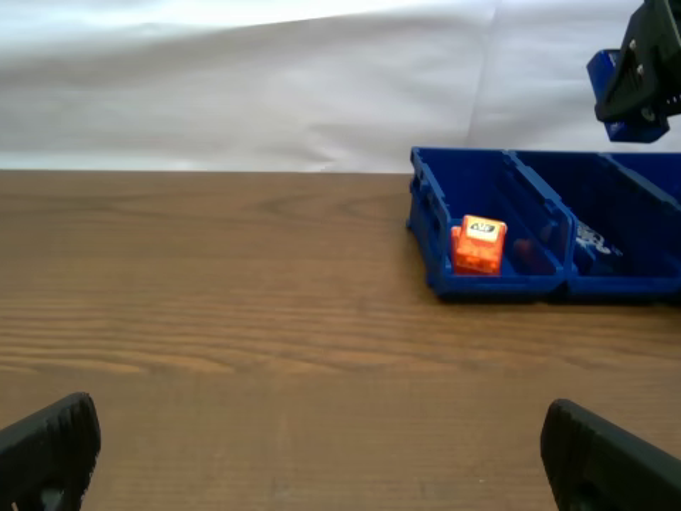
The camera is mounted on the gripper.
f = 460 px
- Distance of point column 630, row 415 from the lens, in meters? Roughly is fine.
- about 0.31 m
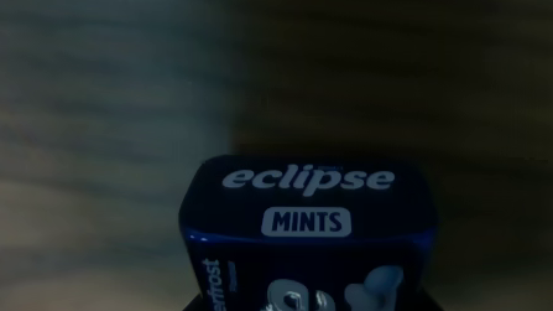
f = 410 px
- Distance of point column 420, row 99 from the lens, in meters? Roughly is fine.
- about 0.07 m
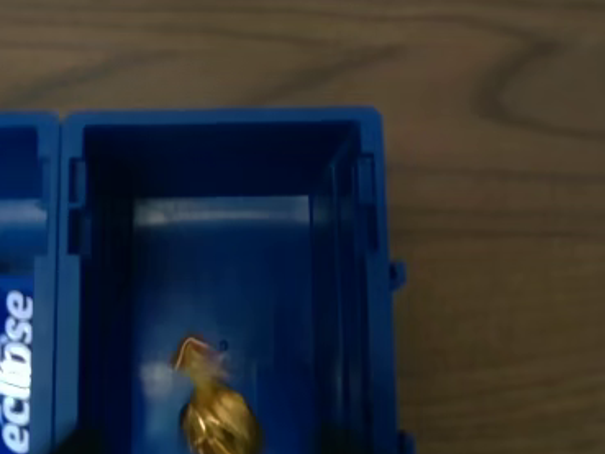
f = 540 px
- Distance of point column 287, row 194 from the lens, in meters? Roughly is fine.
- about 0.24 m
